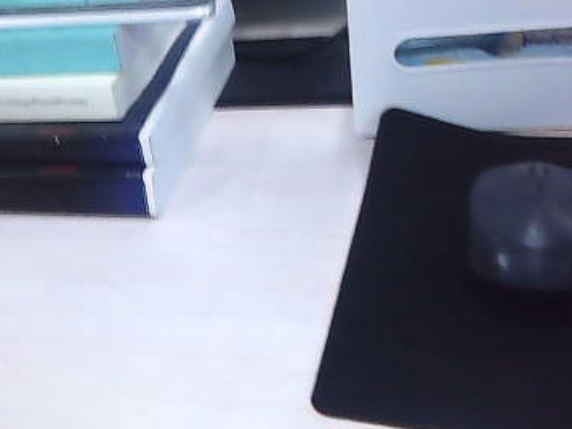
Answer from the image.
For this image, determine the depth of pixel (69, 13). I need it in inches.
17.0
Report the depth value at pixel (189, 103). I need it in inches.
19.0
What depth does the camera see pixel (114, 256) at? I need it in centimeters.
40.5
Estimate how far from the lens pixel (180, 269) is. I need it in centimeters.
39.0
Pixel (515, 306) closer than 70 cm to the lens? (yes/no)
yes
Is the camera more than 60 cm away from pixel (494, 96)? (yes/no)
no
